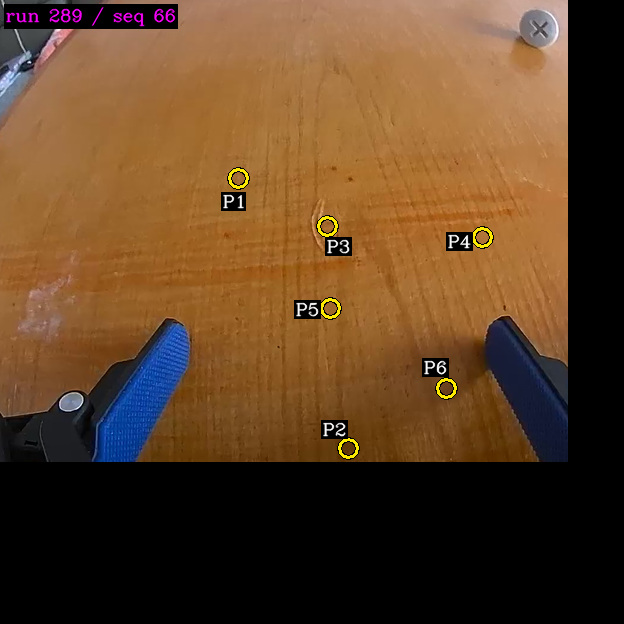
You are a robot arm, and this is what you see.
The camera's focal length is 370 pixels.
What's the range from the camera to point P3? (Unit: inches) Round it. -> about 5 inches
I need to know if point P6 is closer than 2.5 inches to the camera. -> nope
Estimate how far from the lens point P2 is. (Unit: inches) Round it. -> about 4 inches
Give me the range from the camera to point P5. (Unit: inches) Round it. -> about 5 inches
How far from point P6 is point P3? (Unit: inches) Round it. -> about 3 inches
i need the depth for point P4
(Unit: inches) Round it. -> about 5 inches
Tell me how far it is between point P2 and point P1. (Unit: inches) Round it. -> about 5 inches
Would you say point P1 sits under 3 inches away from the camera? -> nope
